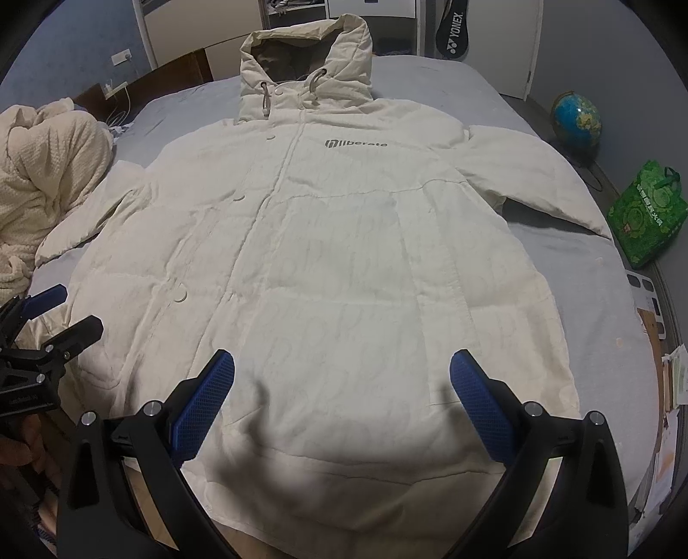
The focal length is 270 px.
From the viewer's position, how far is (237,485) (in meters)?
0.109

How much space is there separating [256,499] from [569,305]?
311 millimetres

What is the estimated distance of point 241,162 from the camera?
1.119 ft

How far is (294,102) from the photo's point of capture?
0.390 m

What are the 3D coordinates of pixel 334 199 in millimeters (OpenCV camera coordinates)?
(-8, -82, 262)

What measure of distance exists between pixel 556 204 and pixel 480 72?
2.035 m

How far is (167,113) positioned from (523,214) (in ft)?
3.805

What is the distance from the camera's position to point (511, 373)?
131 millimetres

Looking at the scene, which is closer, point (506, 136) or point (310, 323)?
point (310, 323)

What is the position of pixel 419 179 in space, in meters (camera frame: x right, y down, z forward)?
(0.084, -0.110, 0.268)

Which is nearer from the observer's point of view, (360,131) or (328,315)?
(328,315)

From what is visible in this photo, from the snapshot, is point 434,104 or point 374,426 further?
point 434,104

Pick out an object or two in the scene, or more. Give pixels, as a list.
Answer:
- globe (576, 121)
- green bag (650, 215)
- knitted cream blanket (47, 173)

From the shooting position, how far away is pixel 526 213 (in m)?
0.264

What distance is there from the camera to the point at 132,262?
226 mm

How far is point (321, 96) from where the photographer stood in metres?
0.378

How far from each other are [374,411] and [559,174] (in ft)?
1.243

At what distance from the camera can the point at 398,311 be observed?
16.9 centimetres
